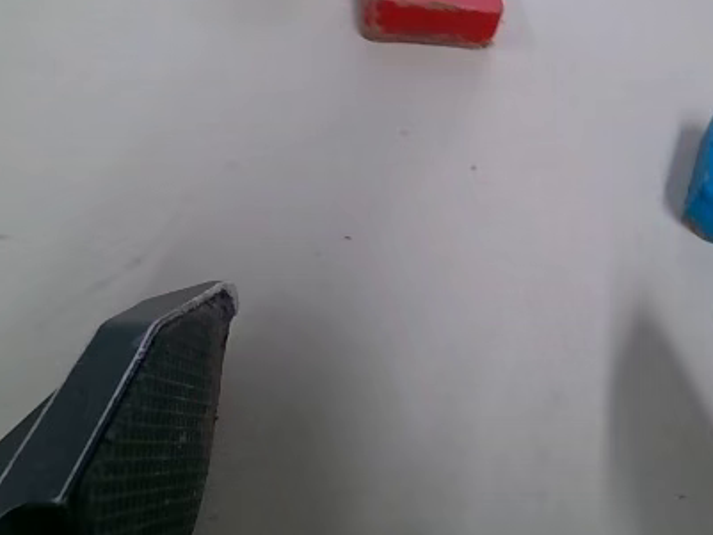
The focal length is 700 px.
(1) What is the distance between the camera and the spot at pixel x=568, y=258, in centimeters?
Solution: 12.7 centimeters
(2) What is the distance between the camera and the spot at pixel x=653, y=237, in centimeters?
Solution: 13.3 centimeters
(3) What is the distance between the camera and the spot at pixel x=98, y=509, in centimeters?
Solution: 6.1 centimeters
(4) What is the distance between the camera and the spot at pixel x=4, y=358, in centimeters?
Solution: 10.4 centimeters
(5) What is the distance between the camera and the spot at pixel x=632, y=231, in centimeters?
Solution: 13.3 centimeters
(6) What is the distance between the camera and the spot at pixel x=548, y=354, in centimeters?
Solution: 11.5 centimeters
